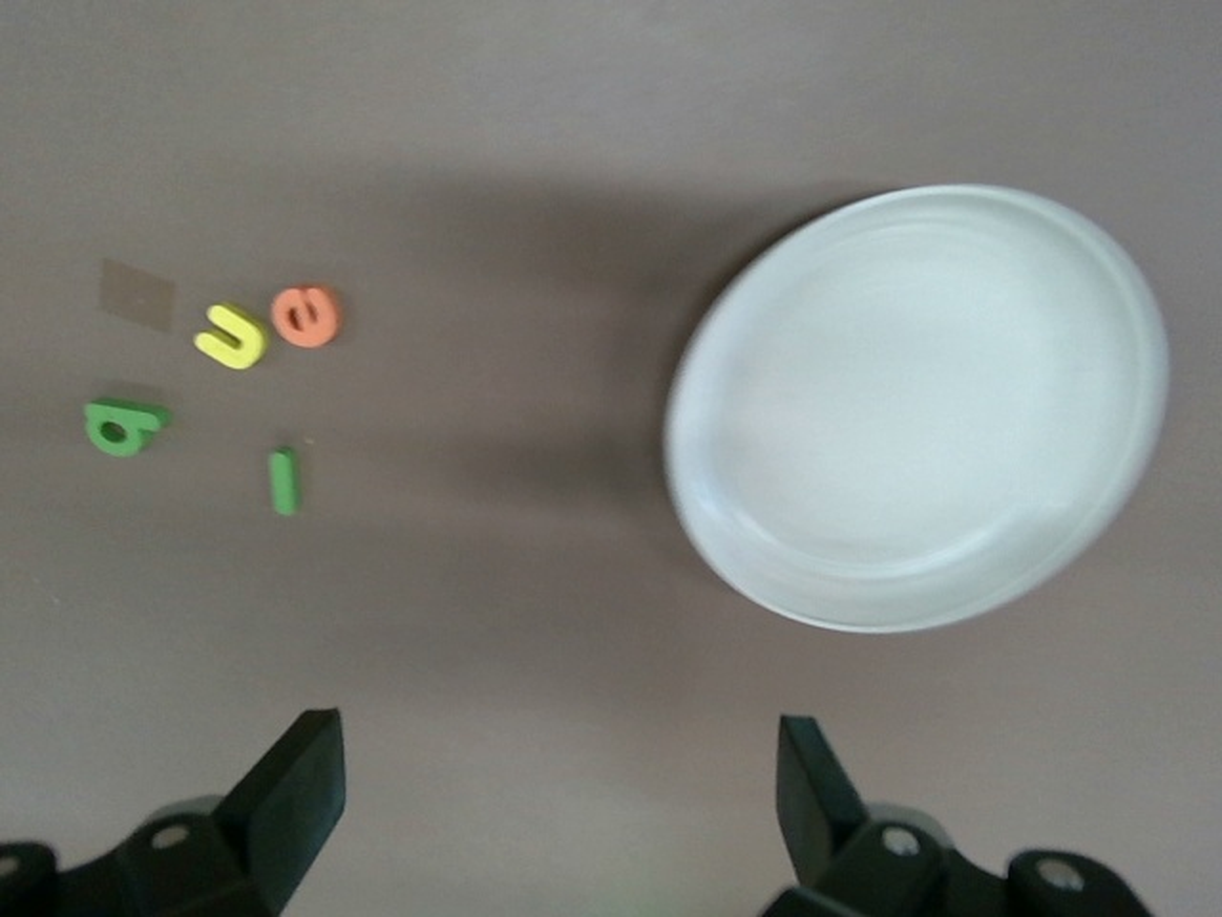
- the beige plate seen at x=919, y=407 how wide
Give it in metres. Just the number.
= 0.200
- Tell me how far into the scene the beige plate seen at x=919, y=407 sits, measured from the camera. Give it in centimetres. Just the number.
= 31.9
